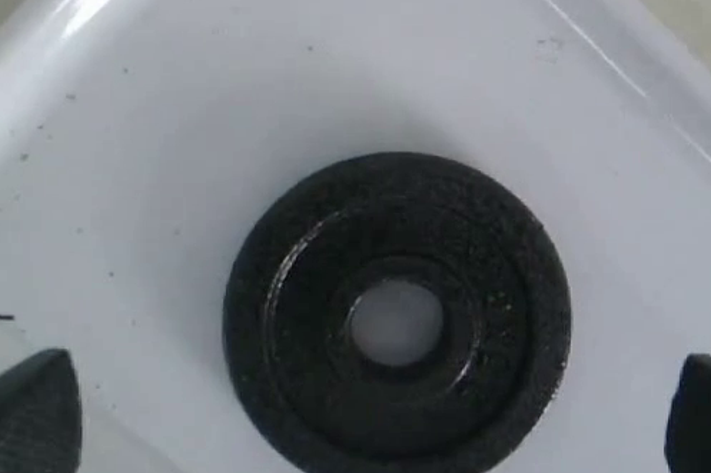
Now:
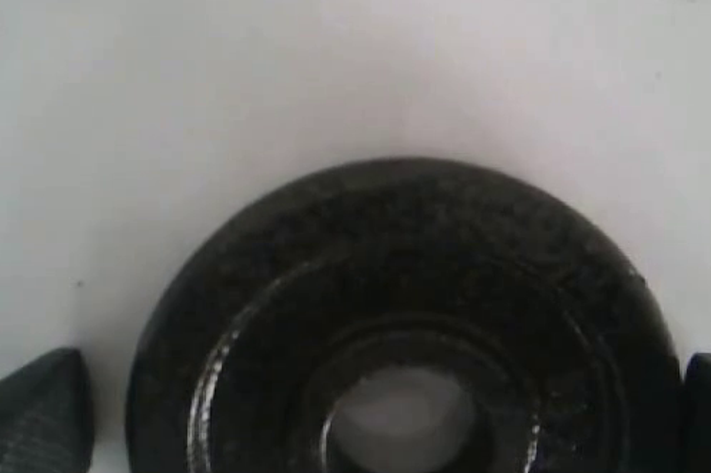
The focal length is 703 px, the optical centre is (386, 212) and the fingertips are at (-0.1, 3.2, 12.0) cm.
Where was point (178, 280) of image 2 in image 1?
[259, 224]
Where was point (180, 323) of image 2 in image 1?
[261, 250]
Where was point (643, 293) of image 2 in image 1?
[540, 232]
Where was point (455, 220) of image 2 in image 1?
[427, 185]
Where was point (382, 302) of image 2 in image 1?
[383, 238]
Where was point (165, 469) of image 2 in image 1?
[247, 341]
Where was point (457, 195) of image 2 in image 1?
[427, 170]
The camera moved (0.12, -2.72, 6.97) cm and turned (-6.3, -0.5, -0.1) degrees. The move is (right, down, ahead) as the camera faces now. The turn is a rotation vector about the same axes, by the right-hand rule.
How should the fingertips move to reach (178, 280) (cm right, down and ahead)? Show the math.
Match in image 1: (259, 224)
Lens distortion: small
Corrected for the turn = (259, 224) rotated by (6.3, 0.5, 0.1) degrees = (265, 146)
Parallax in y = 146 - 280 = -134 px
Pixels from centre = 146 - 212 = -66 px
Depth = (focal length * move down - pixels from centre * move ahead) / parallax = (703 * (-2.72) - (-66) * 6.97) / (-134) = (-1912.16 - (-460.02)) / (-134) = -1452.14 / (-134) = 10.8 cm
Right of the camera = (x - centre x) * depth / focal length = (178 - 386) * 10.8 / 703 = -3.2 cm
Down from the camera = (y - centre y) * depth / focal length = (280 - 212) * 10.8 / 703 = 1.0 cm
From the fingertips = (right, down, depth) - fingertips = (-3.2, 1.0, 10.8) - (-0.1, 3.2, 12.0) = (-3.1, -2.2, -1.2) cm
If I closed now, would that point be between the fingertips? no
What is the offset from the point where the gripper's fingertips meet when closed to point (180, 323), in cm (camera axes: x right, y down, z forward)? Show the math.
Match in image 1: (261, 250)
Lens distortion: small
Corrected for the turn = (261, 250) rotated by (6.3, 0.5, 0.1) degrees = (267, 172)
Parallax in y = 172 - 323 = -151 px
Pixels from centre = 172 - 212 = -40 px
Depth = (focal length * move down - pixels from centre * move ahead) / parallax = (703 * (-2.72) - (-40) * 6.97) / (-151) = (-1912.16 - (-278.8)) / (-151) = -1633.36 / (-151) = 10.8 cm
Right of the camera = (x - centre x) * depth / focal length = (180 - 386) * 10.8 / 703 = -3.2 cm
Down from the camera = (y - centre y) * depth / focal length = (323 - 212) * 10.8 / 703 = 1.7 cm
From the fingertips = (right, down, depth) - fingertips = (-3.2, 1.7, 10.8) - (-0.1, 3.2, 12.0) = (-3.1, -1.5, -1.2) cm
If I closed now, would that point be between the fingertips? maybe
